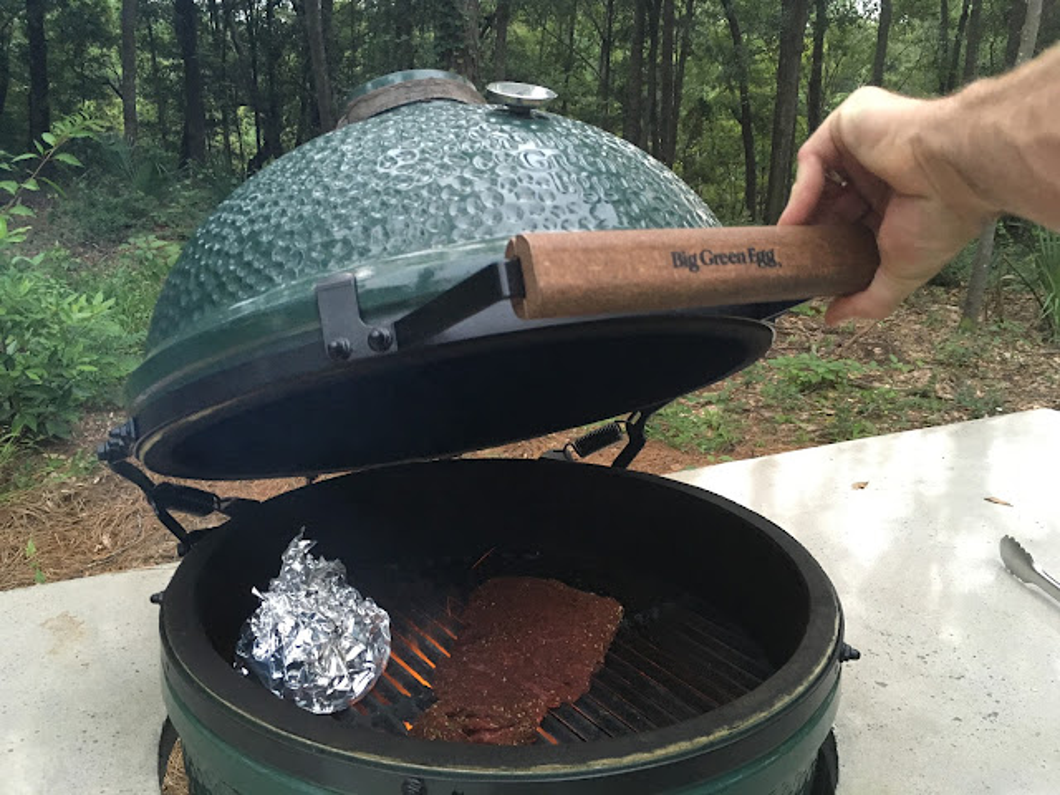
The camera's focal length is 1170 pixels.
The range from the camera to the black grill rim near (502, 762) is 79.8cm.
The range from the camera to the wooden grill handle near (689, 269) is 75.0cm.
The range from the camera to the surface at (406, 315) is 79.0cm.
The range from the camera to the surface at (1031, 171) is 78.5cm.
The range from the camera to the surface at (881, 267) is 86.4cm.
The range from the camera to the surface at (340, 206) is 87.1cm.
